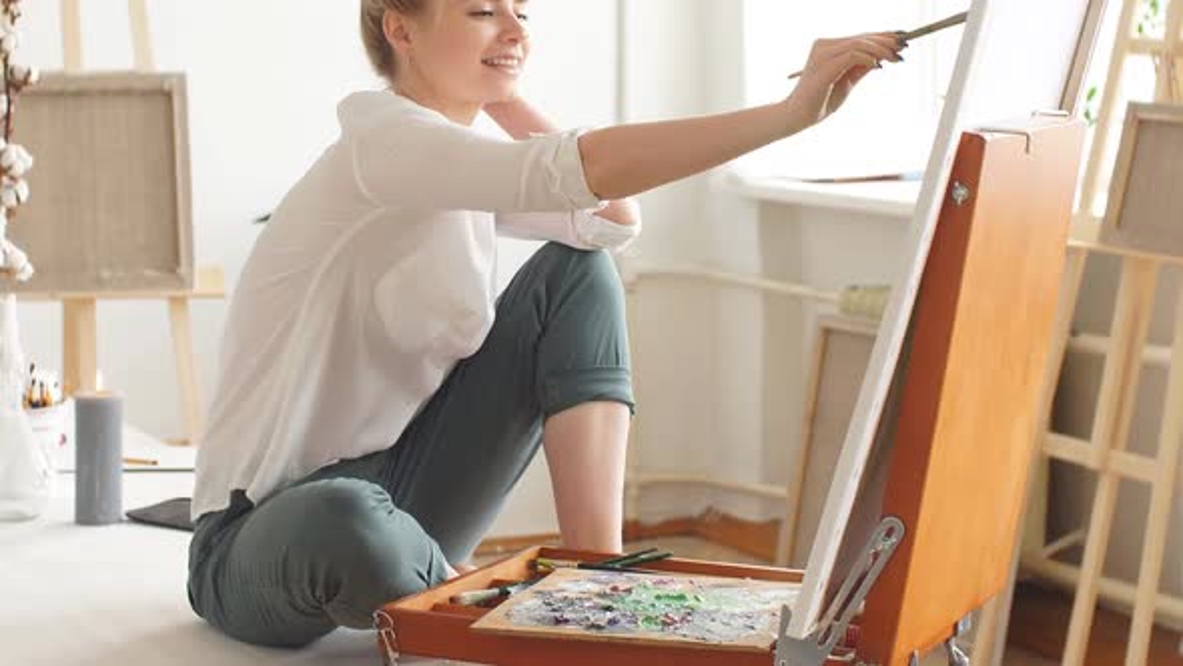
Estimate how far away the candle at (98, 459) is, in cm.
364.2
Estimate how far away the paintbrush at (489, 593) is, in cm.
273.5
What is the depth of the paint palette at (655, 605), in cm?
262.3
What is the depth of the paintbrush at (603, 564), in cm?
287.2
